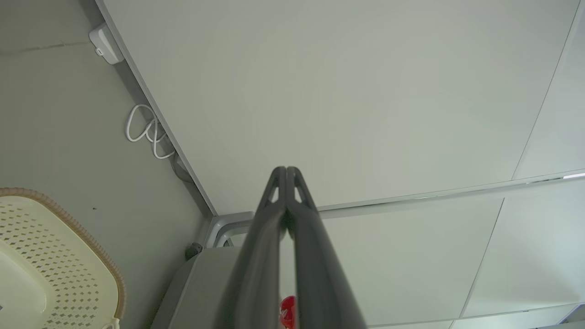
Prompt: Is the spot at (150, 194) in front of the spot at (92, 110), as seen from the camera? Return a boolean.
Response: False

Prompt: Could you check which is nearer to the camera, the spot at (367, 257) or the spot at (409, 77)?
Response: spot at (409, 77)

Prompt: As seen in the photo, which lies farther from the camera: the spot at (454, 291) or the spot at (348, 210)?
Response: spot at (454, 291)

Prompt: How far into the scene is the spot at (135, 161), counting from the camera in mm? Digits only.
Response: 654

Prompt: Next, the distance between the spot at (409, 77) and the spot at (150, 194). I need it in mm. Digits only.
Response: 844

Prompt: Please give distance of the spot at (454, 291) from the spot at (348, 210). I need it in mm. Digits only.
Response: 849

